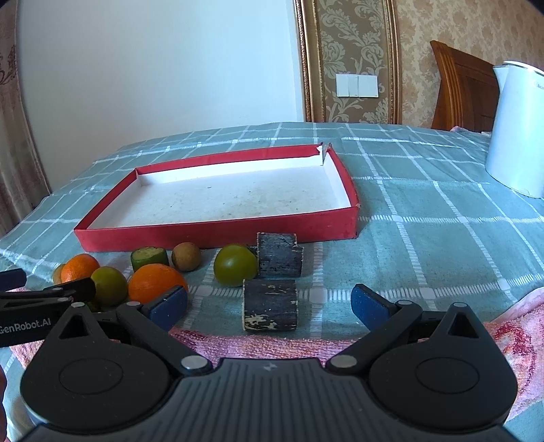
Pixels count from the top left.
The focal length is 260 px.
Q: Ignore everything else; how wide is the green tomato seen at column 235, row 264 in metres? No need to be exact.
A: 0.03 m
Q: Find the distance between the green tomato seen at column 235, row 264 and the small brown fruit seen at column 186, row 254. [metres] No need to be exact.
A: 0.05 m
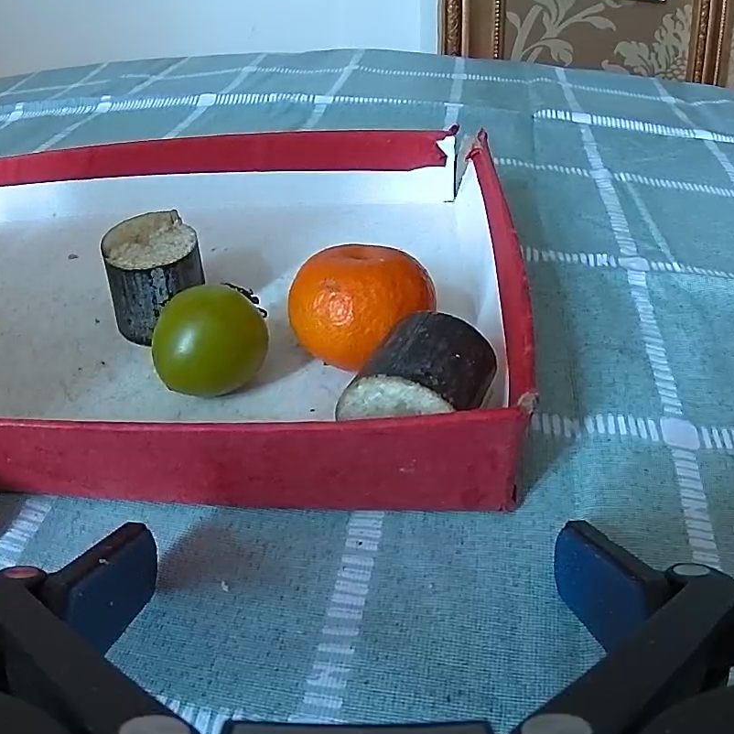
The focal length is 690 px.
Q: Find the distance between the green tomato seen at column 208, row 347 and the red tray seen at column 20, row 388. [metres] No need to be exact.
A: 0.08 m
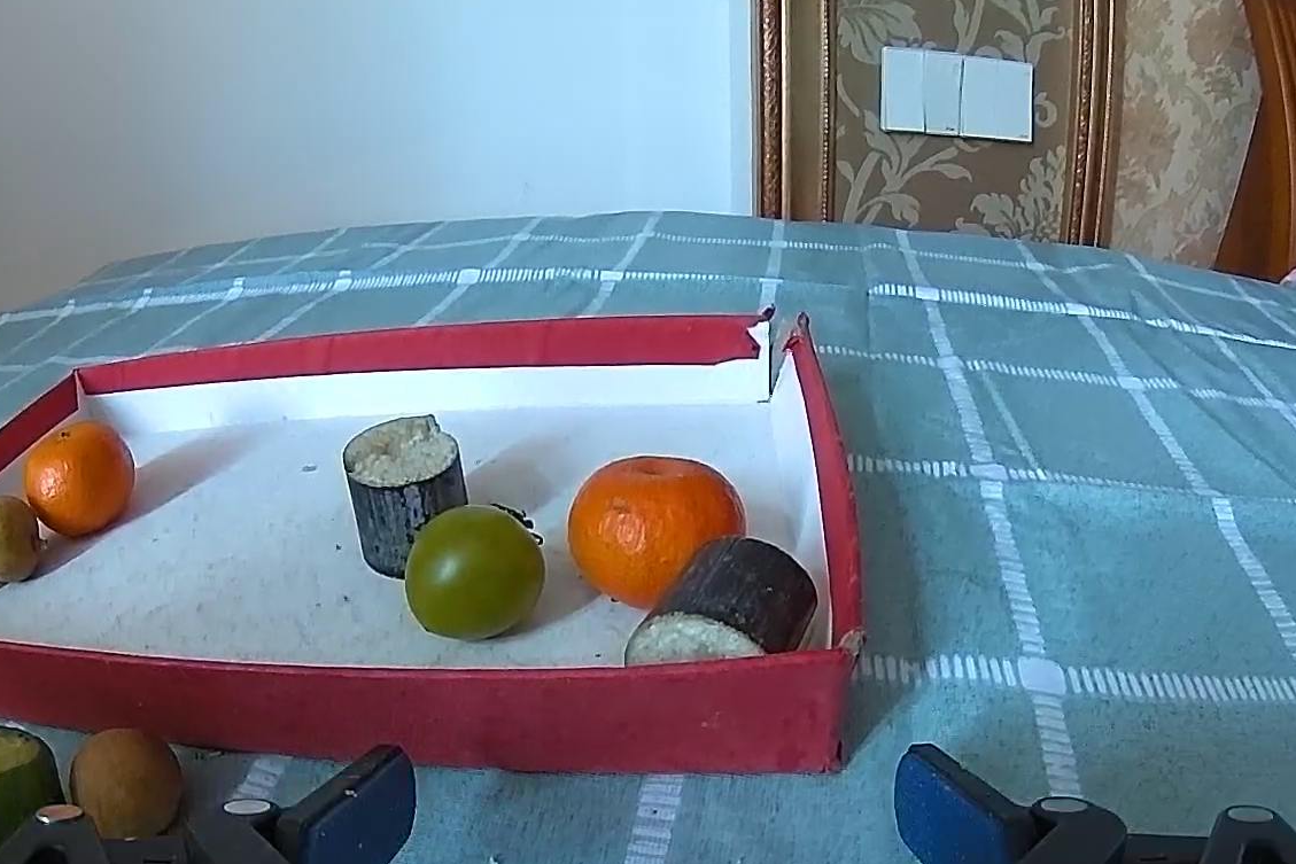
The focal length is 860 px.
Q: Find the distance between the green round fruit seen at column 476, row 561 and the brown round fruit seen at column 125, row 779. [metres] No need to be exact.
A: 0.10 m
